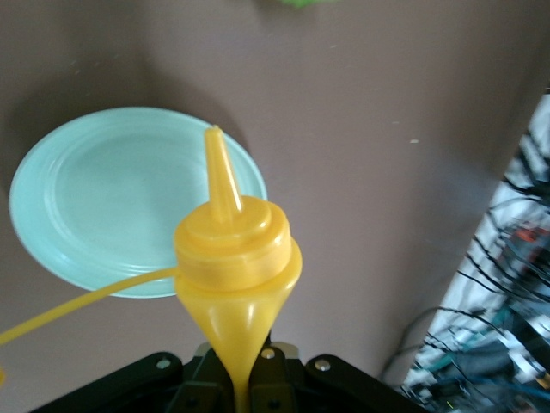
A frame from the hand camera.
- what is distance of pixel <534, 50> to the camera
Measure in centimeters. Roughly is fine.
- 32 cm
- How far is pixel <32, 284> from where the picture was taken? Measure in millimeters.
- 325 mm
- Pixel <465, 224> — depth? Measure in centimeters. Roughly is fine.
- 46 cm
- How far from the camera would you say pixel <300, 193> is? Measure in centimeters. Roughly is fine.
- 35 cm
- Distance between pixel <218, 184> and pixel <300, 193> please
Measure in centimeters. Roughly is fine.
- 25 cm
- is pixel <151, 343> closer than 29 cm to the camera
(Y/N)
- N
